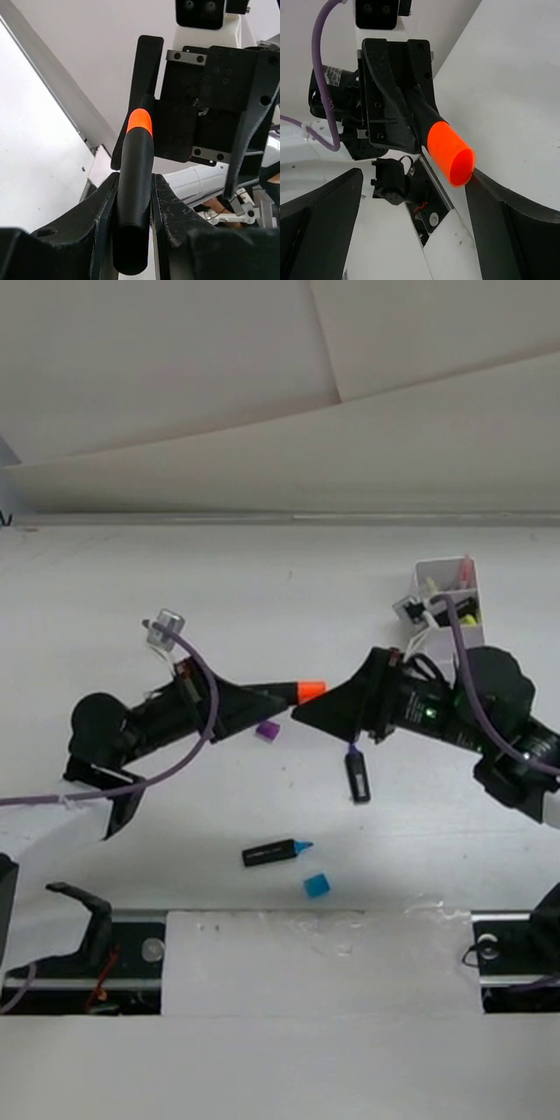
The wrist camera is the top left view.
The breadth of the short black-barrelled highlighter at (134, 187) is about 1.3 cm.
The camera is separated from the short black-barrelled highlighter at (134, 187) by 10.8 cm.
